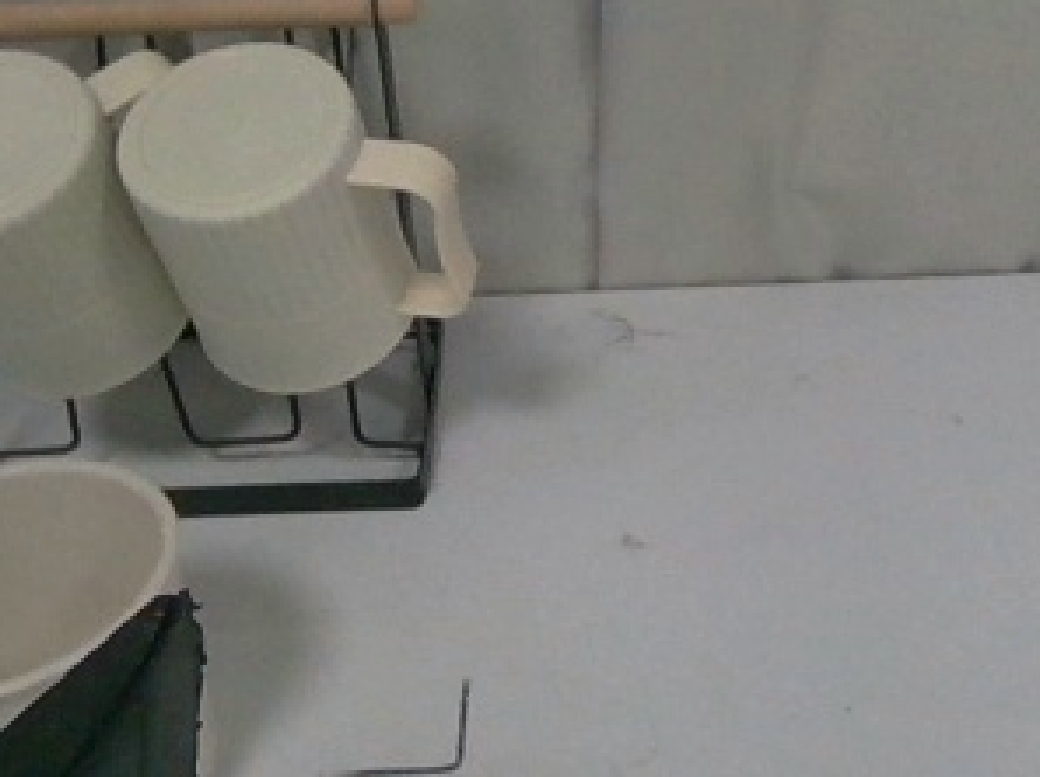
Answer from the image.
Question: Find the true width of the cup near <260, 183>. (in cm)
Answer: 8.7 cm.

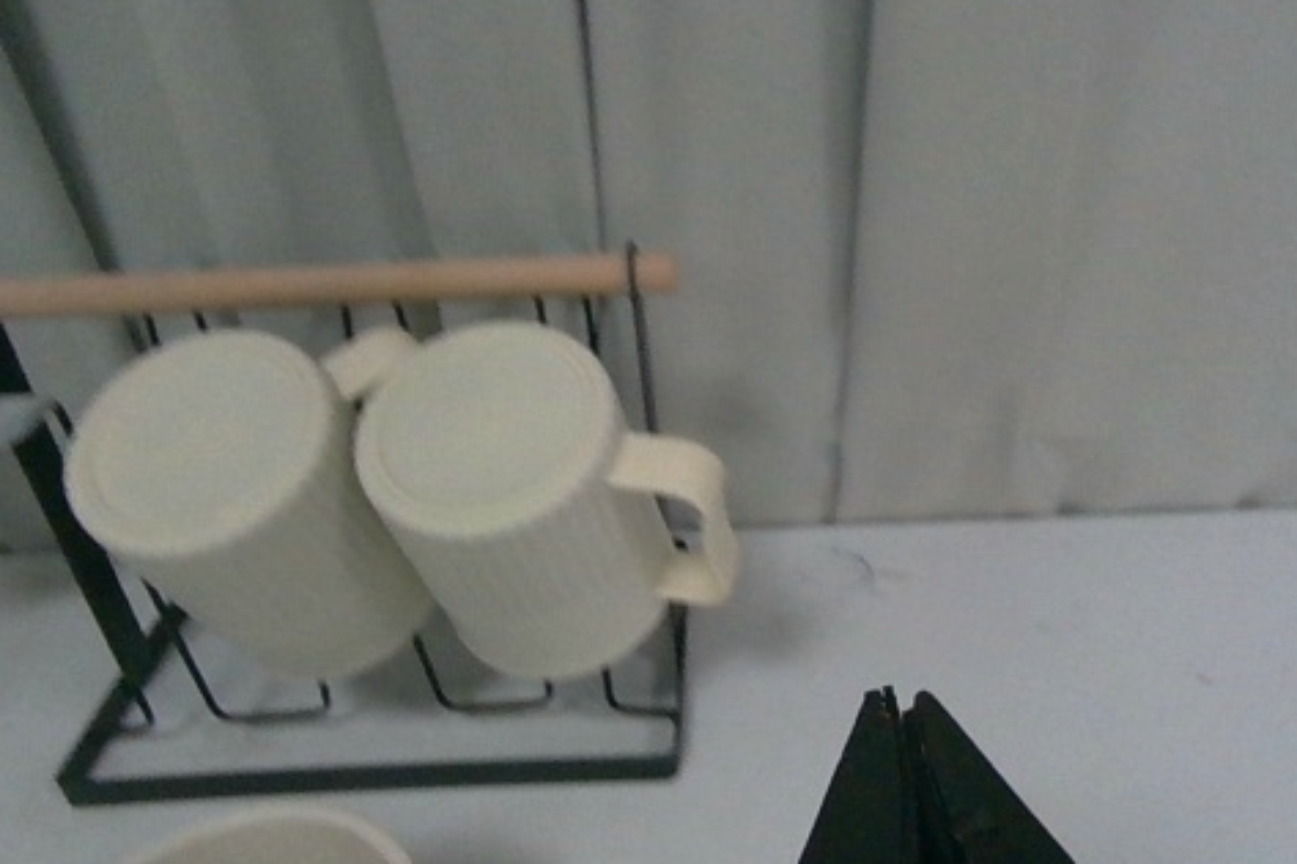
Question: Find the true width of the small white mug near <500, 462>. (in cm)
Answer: 7.2 cm.

